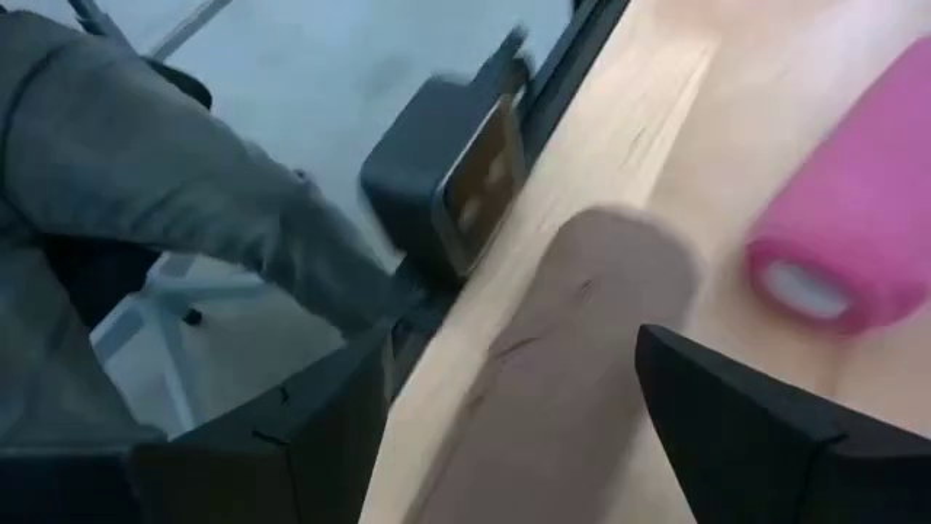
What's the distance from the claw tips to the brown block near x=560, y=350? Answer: About 3.3 cm
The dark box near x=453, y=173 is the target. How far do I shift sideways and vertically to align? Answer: Left by 1.5 cm, then up by 3.5 cm
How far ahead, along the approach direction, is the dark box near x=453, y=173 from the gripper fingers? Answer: About 2.9 cm
